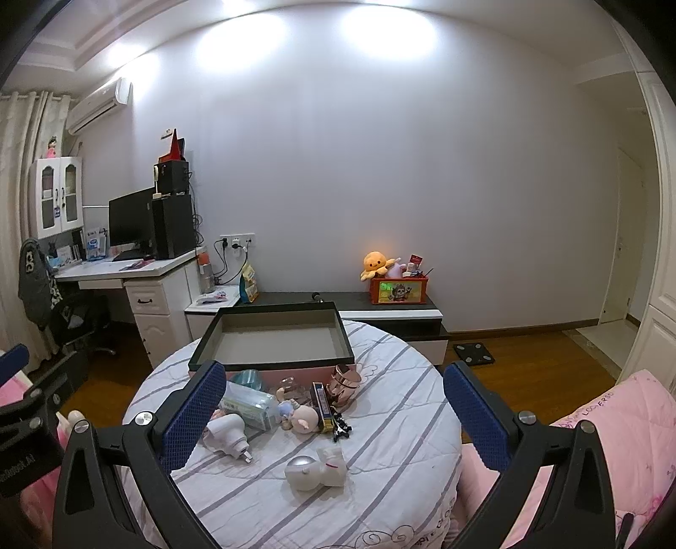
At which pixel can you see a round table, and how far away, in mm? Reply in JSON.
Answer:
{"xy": [380, 498], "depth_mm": 218}

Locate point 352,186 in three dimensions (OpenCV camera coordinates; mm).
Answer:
(117, -617, 1473)

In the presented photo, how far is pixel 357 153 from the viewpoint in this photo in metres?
1.403

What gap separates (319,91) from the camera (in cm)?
126.7

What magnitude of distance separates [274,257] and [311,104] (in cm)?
101.0

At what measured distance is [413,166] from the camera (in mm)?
1417

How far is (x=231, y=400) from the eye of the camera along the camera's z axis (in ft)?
1.022

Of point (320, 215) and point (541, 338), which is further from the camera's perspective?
point (541, 338)

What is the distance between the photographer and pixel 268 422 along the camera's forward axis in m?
0.310

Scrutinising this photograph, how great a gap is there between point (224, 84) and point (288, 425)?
1912mm

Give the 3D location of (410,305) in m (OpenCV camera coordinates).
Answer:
(0.447, 0.091, 1.460)

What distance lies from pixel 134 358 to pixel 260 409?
1.882 m

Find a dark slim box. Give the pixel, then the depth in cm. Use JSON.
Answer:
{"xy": [323, 406], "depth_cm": 34.3}

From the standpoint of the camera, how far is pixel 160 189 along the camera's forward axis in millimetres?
1191

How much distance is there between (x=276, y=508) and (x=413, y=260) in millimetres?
1550

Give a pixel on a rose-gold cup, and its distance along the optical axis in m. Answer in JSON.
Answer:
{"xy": [344, 380], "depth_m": 0.363}

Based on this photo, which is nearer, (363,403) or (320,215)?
(363,403)

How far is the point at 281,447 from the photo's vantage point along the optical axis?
29.6 centimetres

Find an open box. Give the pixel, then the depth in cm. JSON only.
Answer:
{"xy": [271, 338], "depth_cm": 55.7}

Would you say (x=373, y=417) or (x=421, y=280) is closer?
(x=373, y=417)

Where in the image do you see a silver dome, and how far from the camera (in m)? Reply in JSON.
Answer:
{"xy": [313, 467], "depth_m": 0.242}

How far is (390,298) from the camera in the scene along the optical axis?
4.837 feet
